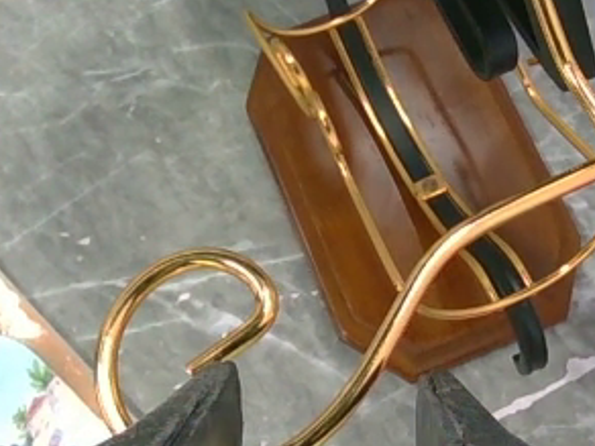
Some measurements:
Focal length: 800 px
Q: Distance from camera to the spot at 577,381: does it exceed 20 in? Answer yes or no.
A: no
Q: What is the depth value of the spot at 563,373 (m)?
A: 0.402 m
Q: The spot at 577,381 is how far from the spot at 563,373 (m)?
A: 0.008 m
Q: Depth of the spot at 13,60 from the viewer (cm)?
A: 50.7 cm
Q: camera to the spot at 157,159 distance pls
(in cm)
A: 47.2 cm
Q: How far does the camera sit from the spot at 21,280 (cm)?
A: 45.9 cm
